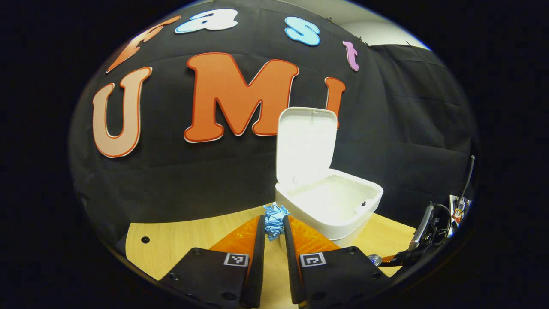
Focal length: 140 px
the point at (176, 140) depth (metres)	0.333
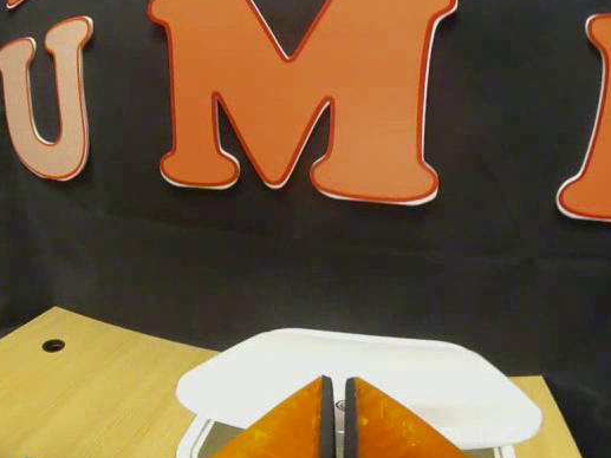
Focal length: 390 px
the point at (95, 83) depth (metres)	0.451
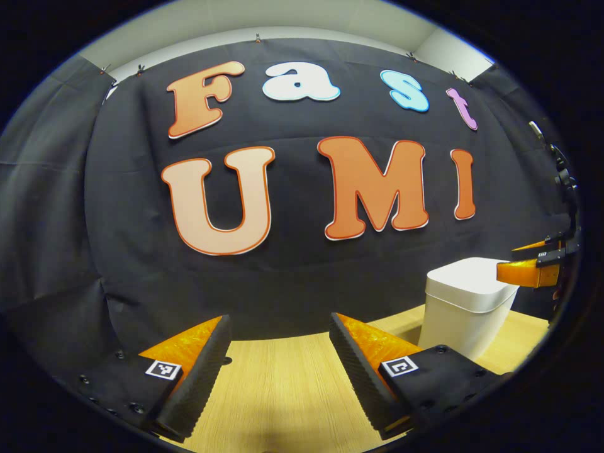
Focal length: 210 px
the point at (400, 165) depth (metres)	0.567
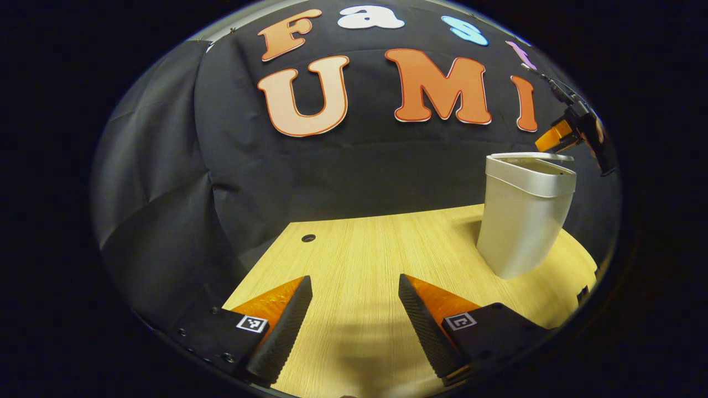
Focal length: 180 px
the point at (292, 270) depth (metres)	0.485
